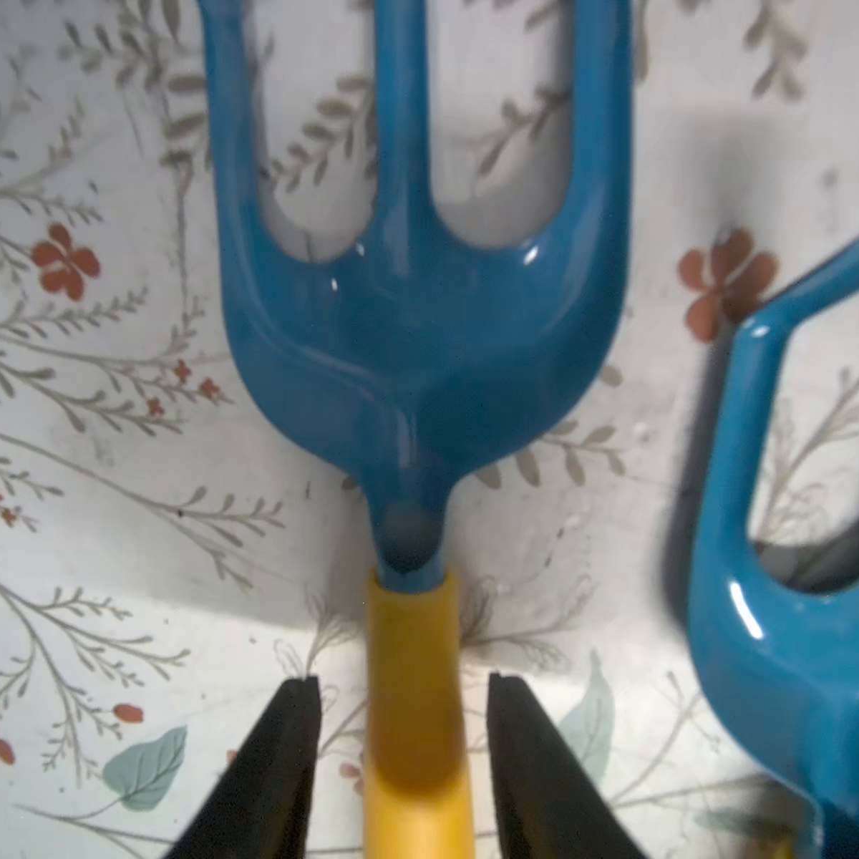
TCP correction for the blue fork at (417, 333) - Right: 0.4 centimeters, up: 6.2 centimeters.
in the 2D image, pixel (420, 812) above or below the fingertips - Below.
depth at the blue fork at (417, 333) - 9.0 centimeters.
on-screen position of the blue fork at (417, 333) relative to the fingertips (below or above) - Above.
